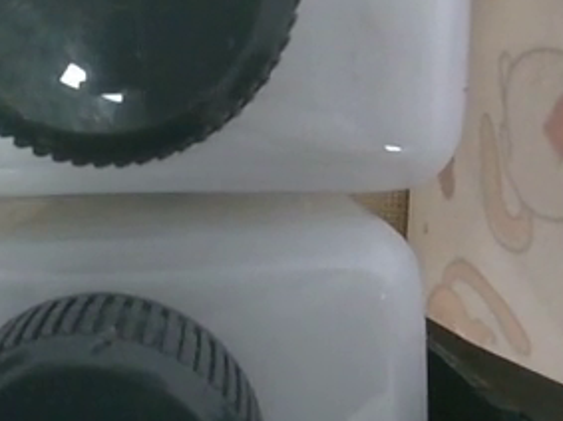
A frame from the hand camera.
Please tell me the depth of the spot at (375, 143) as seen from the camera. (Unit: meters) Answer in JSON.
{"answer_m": 0.087}
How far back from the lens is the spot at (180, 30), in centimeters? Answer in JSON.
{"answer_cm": 6.7}
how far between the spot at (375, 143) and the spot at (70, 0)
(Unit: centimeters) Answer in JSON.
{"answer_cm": 3.7}
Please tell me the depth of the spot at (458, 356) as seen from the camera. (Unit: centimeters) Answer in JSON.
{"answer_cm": 11.1}
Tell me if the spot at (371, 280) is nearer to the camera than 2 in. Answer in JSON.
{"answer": false}
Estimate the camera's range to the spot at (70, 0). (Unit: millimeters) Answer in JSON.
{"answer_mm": 65}
